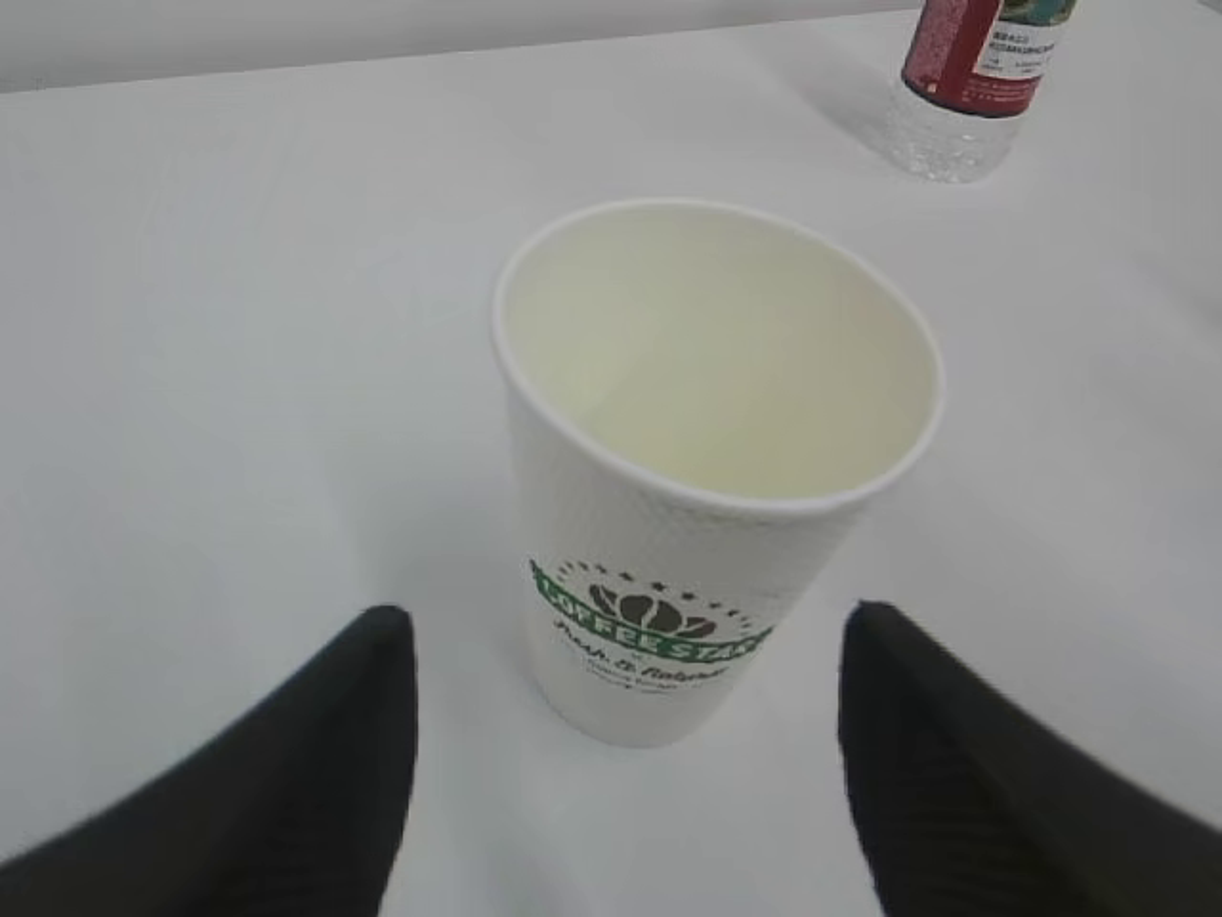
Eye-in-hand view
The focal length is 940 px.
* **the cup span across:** 7.5 centimetres
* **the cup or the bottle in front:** the cup
